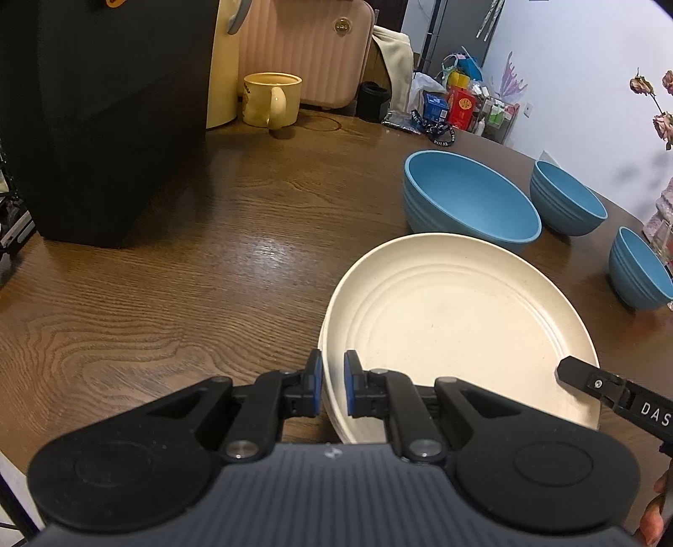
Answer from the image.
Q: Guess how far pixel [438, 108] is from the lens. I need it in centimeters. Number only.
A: 174.4
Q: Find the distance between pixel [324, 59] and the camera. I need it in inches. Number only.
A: 18.2
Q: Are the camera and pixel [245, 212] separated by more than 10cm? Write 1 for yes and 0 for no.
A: 1
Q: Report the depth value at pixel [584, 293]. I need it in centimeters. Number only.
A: 32.1
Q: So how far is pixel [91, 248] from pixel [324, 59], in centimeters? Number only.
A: 48.1
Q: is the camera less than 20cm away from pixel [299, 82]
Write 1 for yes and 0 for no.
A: 0
